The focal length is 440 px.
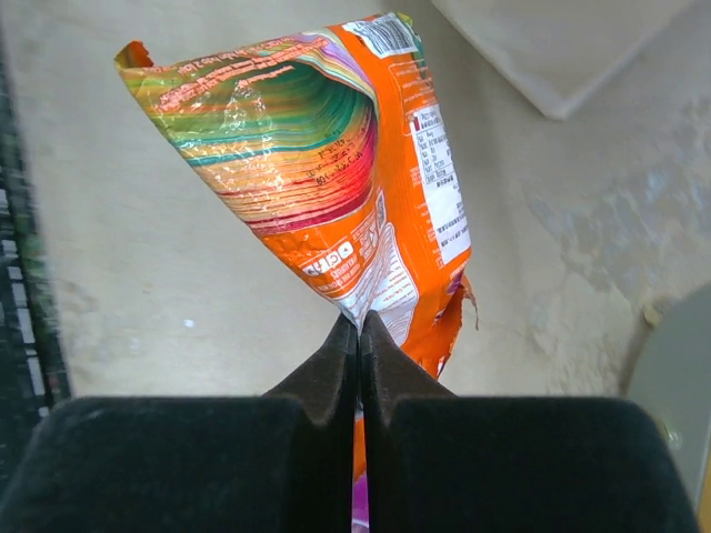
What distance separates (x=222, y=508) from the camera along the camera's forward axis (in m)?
0.030

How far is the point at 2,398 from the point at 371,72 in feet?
1.196

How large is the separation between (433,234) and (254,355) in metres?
0.216

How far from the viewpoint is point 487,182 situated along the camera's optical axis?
0.326 meters

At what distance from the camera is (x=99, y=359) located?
0.327 metres

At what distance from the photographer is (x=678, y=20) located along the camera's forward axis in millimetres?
323

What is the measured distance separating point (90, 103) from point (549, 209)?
350mm

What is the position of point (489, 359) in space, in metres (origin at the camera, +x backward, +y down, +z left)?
(-0.332, 0.066, -0.096)

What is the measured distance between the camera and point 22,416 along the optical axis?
1.064 feet

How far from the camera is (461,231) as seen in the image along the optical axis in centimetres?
16.7

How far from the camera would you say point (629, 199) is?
0.328 m

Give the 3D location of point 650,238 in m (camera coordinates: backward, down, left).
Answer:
(-0.330, -0.026, -0.220)

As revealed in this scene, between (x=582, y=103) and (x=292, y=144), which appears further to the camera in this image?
(x=582, y=103)

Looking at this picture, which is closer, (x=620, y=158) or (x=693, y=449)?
(x=693, y=449)

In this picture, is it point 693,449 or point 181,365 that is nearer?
point 693,449

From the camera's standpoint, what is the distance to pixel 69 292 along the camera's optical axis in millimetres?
324

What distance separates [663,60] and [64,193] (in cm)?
45.9

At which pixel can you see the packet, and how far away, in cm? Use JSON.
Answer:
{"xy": [344, 167], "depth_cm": 12.0}
